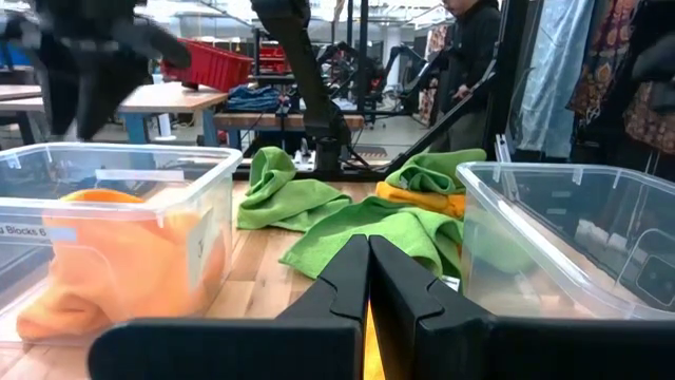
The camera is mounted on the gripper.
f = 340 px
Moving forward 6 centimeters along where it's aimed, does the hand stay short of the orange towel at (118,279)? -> yes
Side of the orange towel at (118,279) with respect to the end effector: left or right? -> I'm going with left.
